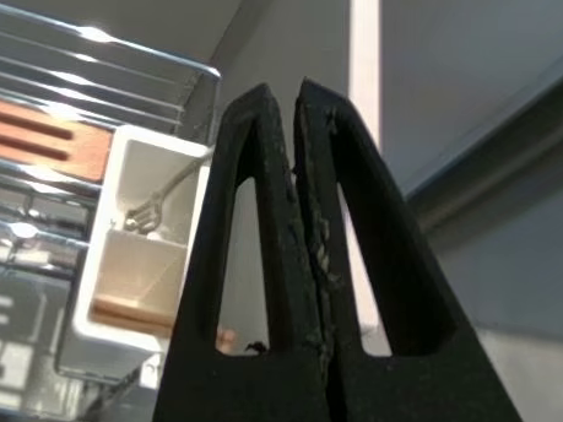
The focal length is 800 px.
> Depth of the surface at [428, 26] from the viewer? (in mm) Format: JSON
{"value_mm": 776}
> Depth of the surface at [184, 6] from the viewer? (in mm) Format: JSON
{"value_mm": 763}
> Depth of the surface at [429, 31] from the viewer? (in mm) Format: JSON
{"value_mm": 783}
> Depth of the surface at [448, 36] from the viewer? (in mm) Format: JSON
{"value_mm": 790}
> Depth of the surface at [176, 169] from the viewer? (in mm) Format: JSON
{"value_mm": 612}
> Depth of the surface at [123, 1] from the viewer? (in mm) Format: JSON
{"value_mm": 756}
